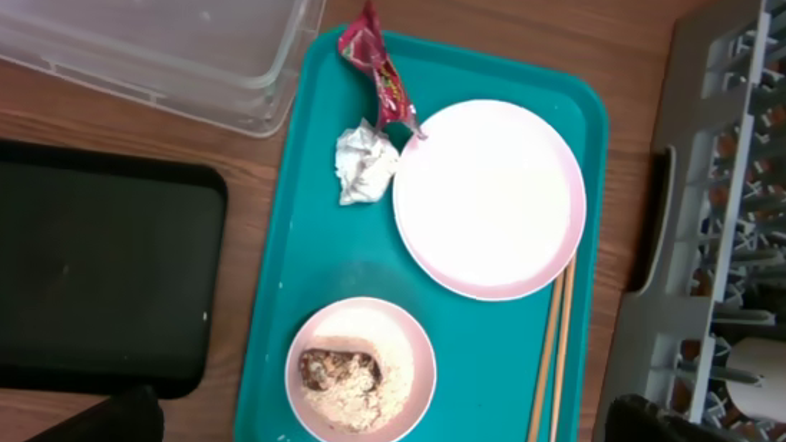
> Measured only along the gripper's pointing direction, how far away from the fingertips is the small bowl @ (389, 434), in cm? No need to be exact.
~20 cm.
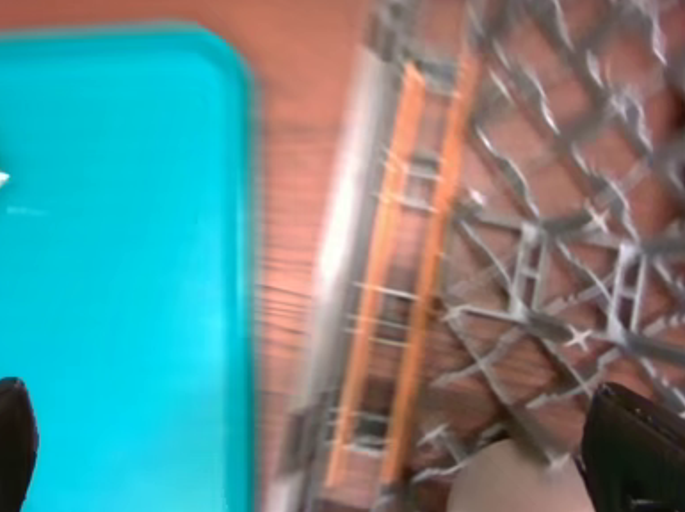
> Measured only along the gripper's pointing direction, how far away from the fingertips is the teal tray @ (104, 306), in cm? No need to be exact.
~23 cm.
